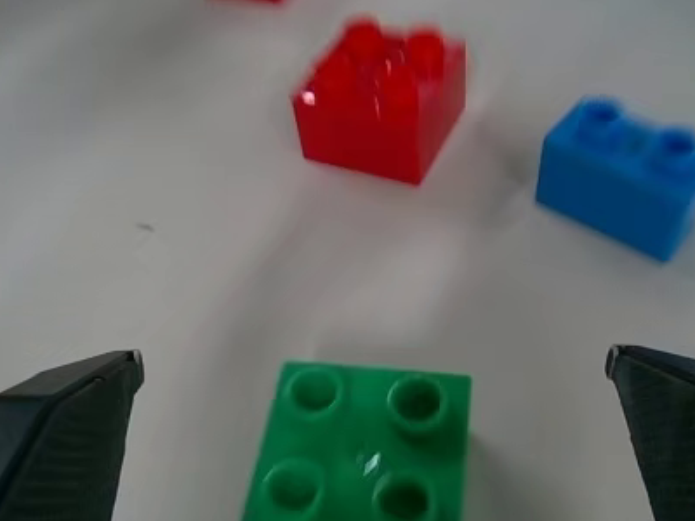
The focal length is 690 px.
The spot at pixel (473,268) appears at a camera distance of 14.7 cm.
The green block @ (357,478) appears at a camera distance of 9.8 cm.
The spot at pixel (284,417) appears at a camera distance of 10.5 cm.
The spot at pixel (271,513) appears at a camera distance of 9.5 cm.
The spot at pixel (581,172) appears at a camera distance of 14.2 cm.
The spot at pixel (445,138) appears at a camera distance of 17.3 cm.
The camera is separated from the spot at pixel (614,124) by 13.8 cm.
